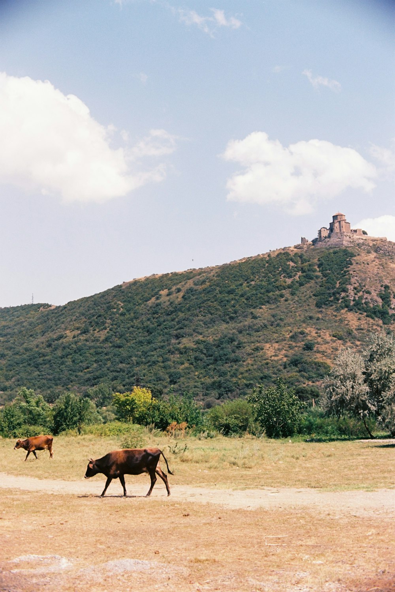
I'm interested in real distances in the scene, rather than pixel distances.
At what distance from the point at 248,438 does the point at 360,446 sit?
8.51 m

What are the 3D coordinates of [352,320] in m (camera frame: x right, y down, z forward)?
(20.50, 3.22, 70.88)

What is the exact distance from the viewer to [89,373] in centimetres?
7394

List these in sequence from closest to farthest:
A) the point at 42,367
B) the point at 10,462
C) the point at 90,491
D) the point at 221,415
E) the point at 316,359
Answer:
the point at 90,491 < the point at 10,462 < the point at 221,415 < the point at 316,359 < the point at 42,367

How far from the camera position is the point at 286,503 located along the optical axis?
12.4m

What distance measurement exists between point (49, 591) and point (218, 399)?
181 feet

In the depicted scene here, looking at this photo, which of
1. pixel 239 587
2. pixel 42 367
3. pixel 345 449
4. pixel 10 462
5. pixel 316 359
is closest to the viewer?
pixel 239 587

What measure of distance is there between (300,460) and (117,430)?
49.9 feet

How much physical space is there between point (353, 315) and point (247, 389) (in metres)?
21.1

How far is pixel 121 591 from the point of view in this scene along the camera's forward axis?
659cm

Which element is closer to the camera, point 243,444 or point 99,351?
point 243,444

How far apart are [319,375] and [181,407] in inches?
997

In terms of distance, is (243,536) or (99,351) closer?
(243,536)

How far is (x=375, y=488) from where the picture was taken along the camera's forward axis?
14328mm

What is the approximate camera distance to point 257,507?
1201 centimetres

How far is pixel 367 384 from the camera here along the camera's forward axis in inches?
1302

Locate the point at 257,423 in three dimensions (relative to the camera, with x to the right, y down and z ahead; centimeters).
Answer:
(427, 903, 3788)

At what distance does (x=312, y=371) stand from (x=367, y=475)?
4362 cm

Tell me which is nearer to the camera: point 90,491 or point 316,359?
point 90,491

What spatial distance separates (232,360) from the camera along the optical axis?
68188 mm

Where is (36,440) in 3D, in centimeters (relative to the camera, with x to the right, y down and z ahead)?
(-687, 618, 2281)

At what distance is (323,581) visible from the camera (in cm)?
675

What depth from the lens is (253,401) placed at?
41.6 meters
